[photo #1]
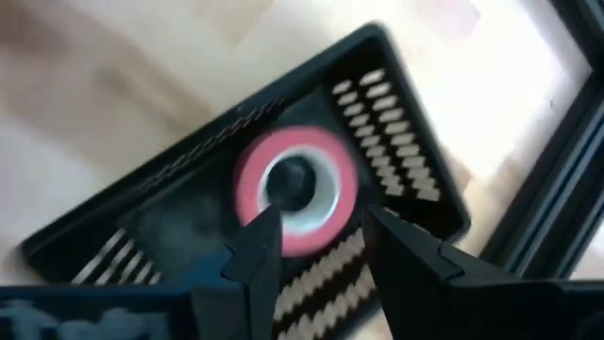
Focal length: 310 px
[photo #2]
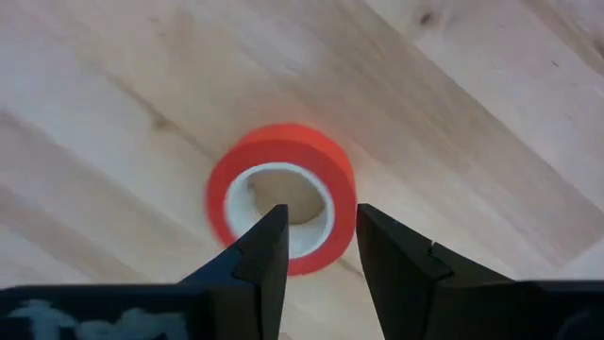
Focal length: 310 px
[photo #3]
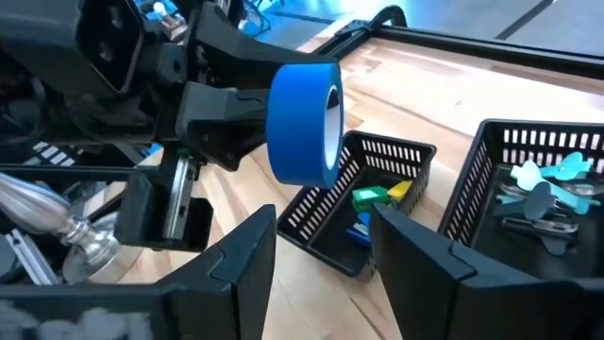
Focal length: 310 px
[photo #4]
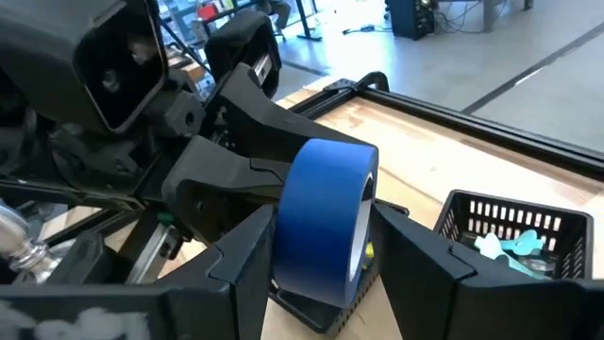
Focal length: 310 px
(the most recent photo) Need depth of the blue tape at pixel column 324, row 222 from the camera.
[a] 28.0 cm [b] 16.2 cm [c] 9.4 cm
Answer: [c]
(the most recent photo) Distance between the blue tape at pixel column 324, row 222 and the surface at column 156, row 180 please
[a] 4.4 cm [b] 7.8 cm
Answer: [b]
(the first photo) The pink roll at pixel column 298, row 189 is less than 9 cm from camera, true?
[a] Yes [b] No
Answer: [b]
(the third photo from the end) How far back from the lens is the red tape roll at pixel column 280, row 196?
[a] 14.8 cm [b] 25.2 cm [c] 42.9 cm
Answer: [a]
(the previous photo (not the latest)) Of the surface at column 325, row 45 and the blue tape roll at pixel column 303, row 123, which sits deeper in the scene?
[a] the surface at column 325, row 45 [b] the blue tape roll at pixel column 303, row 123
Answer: [a]
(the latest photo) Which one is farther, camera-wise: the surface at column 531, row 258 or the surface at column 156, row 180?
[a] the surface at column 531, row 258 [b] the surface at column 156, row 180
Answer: [a]
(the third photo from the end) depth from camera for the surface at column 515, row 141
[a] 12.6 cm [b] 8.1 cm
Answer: [a]
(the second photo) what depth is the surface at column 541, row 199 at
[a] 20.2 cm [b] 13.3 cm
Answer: [b]
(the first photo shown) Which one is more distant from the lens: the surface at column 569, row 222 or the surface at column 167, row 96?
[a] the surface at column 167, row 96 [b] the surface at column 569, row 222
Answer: [b]
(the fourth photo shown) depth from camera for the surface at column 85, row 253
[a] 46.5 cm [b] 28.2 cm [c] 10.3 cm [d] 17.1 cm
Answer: [c]
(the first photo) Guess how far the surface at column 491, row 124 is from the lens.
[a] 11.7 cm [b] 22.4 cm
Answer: [b]
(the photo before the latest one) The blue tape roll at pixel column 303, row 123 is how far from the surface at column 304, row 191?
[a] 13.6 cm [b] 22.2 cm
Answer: [b]
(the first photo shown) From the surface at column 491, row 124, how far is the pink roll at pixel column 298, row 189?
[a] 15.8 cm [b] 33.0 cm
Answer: [a]
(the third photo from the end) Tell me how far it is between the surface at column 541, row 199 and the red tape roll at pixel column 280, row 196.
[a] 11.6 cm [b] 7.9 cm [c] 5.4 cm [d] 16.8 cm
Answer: [a]
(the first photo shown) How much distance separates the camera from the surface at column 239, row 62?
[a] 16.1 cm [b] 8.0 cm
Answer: [a]
